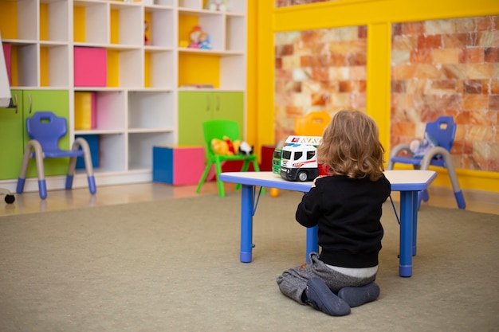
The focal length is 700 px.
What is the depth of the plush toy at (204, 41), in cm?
694.9
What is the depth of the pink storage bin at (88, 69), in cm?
605.1
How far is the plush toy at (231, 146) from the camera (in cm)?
589.5
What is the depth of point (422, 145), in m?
5.418
